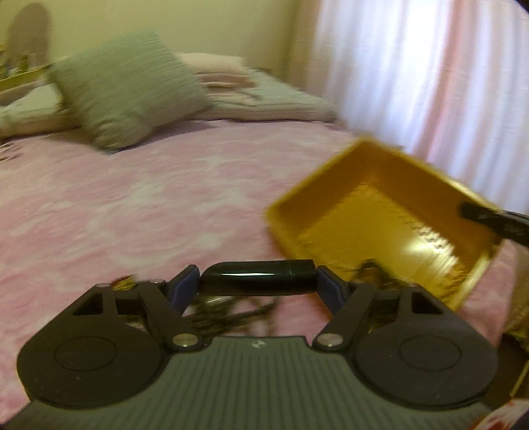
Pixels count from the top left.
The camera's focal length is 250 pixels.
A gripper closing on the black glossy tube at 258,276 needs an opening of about 2 centimetres.
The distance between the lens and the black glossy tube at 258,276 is 13 centimetres.
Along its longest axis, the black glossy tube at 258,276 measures 6 centimetres.
